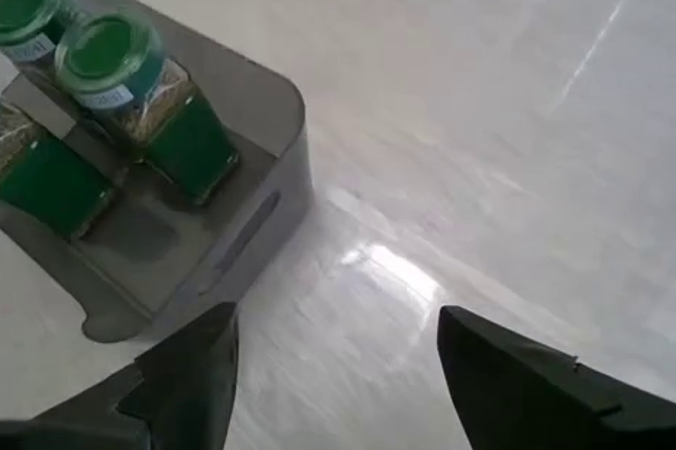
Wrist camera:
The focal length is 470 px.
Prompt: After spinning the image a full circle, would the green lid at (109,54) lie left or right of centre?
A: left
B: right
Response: A

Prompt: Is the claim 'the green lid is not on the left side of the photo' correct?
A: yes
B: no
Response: B

